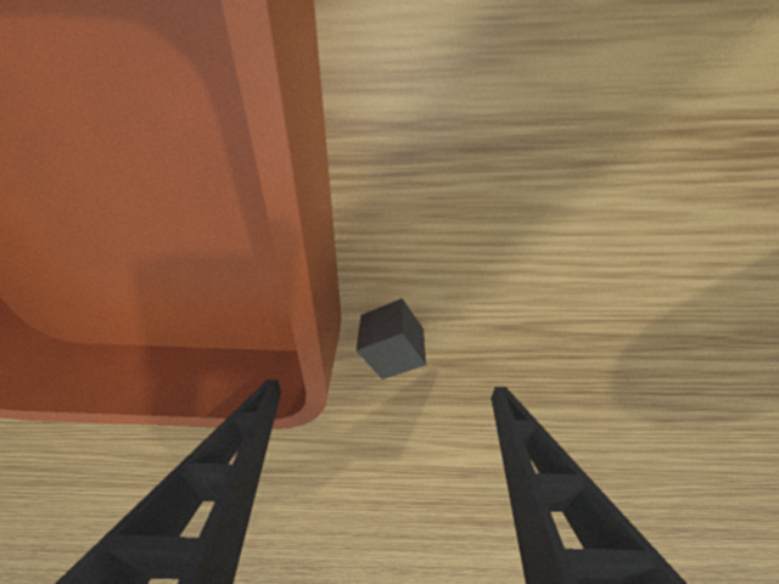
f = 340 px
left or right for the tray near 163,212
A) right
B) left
B

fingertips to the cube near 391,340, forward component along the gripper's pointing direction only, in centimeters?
0.9 centimeters

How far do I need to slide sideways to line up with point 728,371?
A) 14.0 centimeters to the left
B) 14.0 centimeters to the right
B

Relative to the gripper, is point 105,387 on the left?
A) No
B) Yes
B

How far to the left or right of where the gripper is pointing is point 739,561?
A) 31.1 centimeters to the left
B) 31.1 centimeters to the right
B

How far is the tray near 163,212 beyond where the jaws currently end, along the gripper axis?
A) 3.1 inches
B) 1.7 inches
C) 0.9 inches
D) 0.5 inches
C

